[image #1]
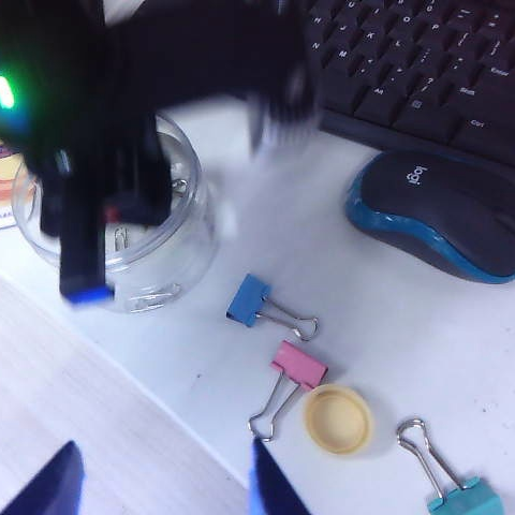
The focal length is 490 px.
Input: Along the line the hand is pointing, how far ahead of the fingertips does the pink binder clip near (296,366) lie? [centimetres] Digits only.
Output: 12.0
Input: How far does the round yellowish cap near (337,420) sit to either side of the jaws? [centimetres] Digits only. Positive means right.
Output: +6.6
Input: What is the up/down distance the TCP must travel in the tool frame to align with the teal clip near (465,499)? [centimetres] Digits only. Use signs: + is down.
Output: +11.7
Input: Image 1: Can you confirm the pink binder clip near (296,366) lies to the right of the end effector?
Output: Yep
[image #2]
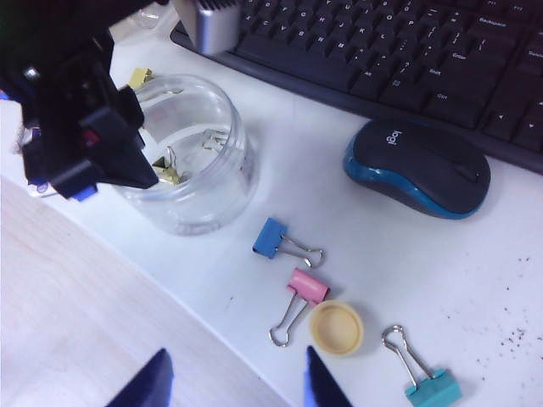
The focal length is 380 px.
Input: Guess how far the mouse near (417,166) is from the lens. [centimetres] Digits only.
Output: 24.9
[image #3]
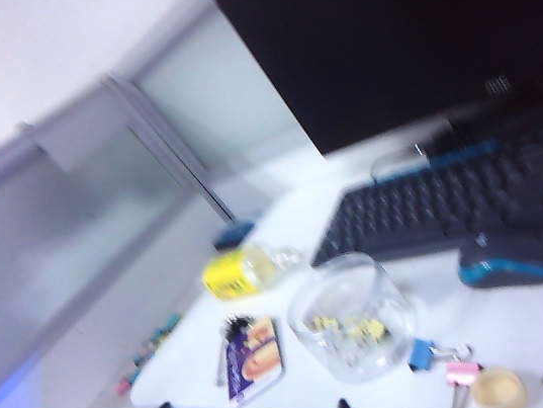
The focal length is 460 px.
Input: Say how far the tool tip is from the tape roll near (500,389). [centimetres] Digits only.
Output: 27.0
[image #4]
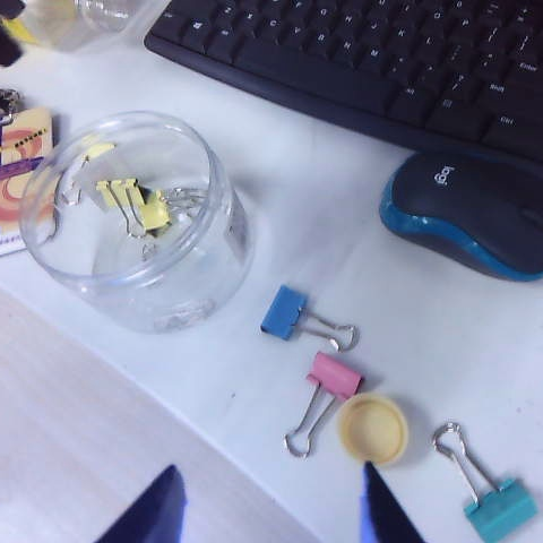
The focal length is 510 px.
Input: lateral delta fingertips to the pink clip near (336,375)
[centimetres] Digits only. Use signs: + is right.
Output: +1.3
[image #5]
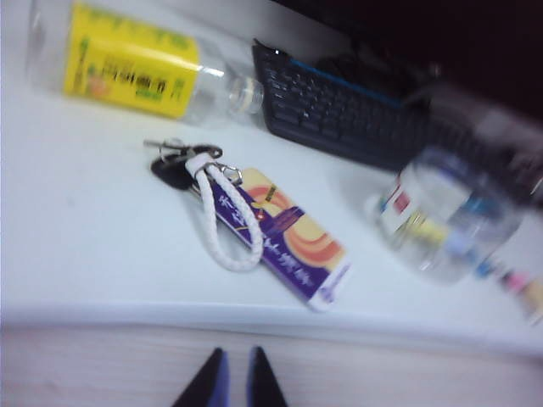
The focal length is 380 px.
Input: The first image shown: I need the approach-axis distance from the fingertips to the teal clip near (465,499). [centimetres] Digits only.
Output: 6.5
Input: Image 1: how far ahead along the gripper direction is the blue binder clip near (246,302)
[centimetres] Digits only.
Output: 15.3
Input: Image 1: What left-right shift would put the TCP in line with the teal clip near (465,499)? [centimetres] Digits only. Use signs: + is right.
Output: +11.5
